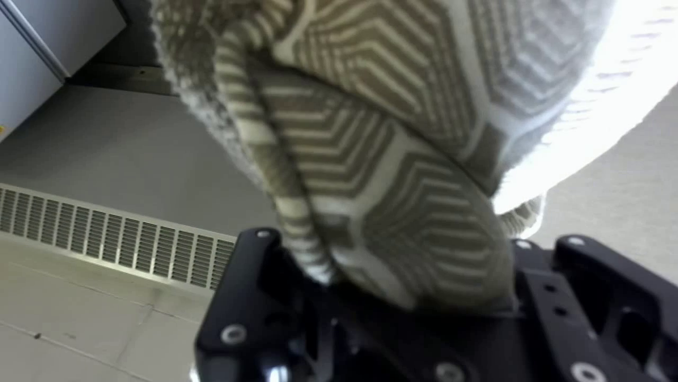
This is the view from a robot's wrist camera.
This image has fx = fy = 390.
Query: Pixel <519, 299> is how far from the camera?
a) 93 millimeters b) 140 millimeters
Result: a
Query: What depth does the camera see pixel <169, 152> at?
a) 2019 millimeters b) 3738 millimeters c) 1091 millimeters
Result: c
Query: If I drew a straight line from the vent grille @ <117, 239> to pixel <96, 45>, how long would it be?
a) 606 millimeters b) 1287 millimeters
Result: a
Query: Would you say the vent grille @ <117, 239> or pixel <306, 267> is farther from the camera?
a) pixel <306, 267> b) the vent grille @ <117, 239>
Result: b
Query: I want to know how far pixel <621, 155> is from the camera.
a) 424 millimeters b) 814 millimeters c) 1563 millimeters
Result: a
